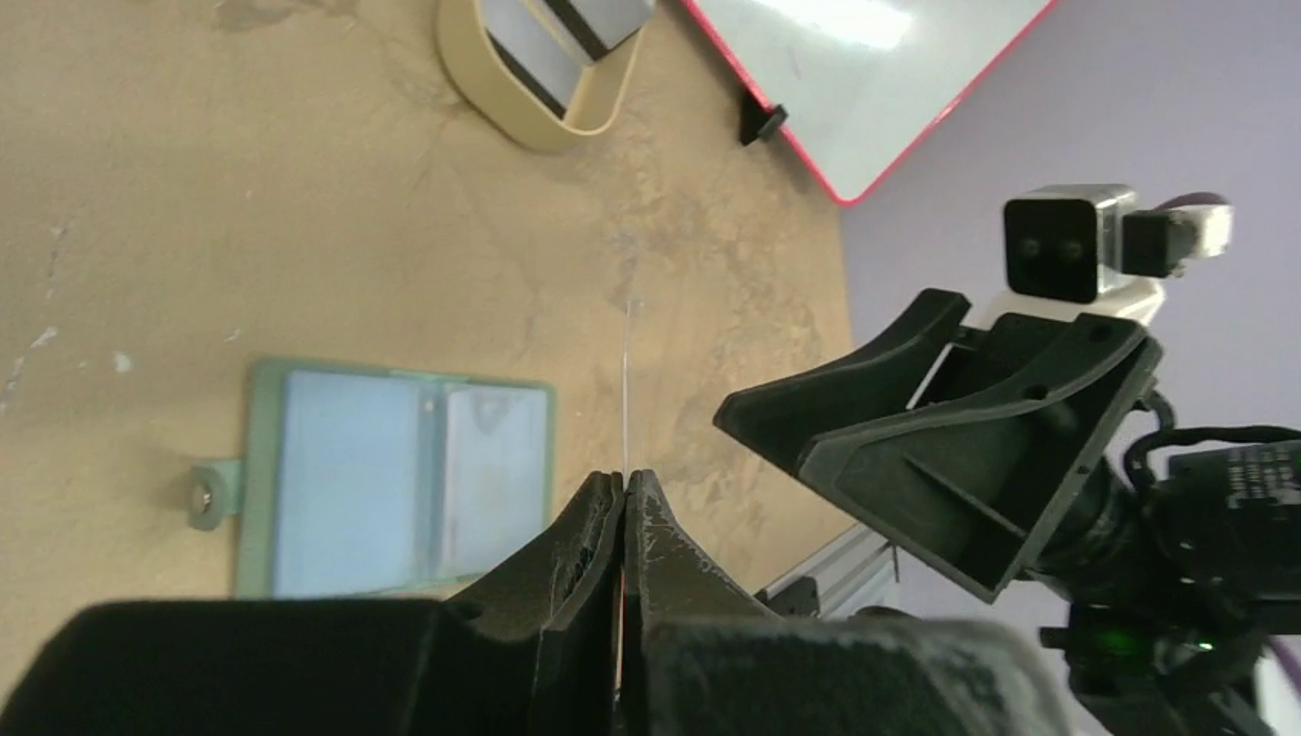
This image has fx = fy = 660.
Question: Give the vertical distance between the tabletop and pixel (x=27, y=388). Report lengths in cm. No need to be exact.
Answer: 0 cm.

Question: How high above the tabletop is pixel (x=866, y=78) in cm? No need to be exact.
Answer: 8 cm.

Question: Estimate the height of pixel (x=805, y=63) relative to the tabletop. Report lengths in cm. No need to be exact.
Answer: 6 cm.

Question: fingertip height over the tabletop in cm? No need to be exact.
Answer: 19 cm.

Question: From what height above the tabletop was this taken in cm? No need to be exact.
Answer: 30 cm.

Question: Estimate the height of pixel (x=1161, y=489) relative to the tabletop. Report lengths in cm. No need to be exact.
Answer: 28 cm.

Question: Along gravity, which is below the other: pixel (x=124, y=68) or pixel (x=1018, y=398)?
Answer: Pixel (x=124, y=68).

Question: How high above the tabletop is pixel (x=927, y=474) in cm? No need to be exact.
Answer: 23 cm.

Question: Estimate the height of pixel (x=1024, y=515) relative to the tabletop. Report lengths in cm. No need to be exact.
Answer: 25 cm.

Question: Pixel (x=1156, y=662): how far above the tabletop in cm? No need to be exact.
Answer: 27 cm.

